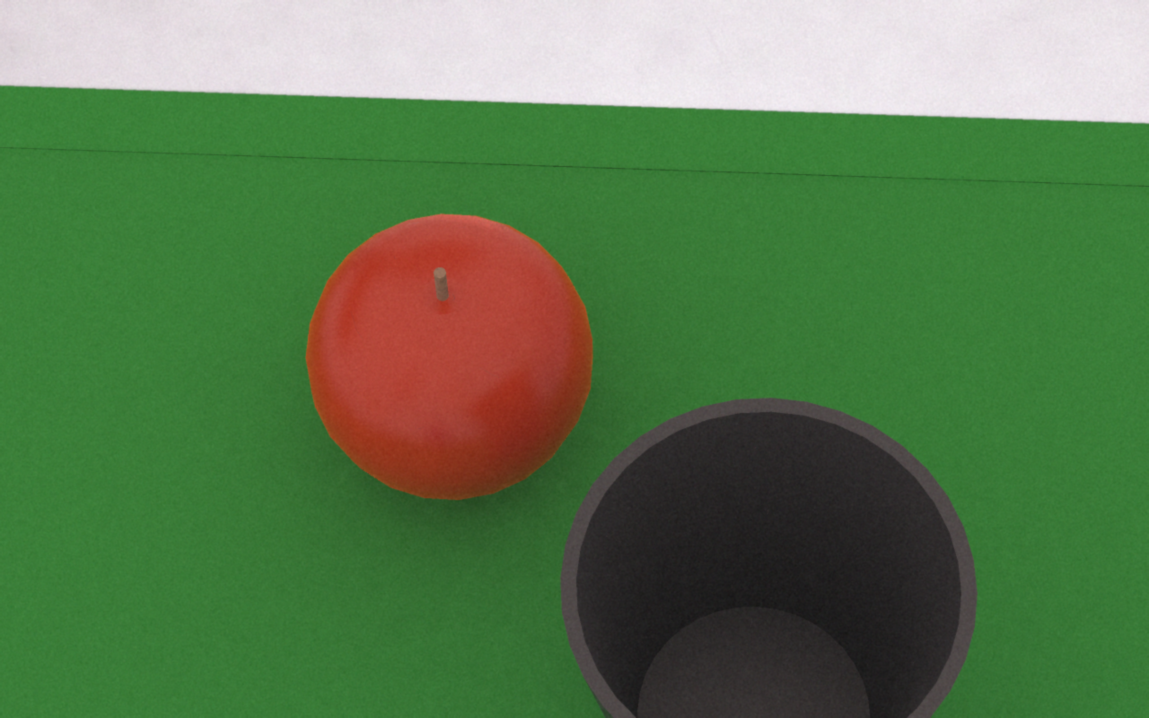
### Can you tell how far the spot at pixel 1041,458 is from the camera in meters?
0.653 meters, roughly.

### Say the depth of the spot at pixel 84,505. (in meters)
0.652 meters, roughly.

### Give me the range from the camera to the spot at pixel 189,104. (in meters)
0.697 meters, roughly.

### Tell me if the spot at pixel 151,289 is farther away than the spot at pixel 933,517. Reply YES or NO.
YES

### What's the distance to the spot at pixel 229,564 from the camera position in meters?
0.645 meters from the camera.

### Tell me the distance between the camera and the spot at pixel 509,334. (in meters)
The depth is 0.609 meters.

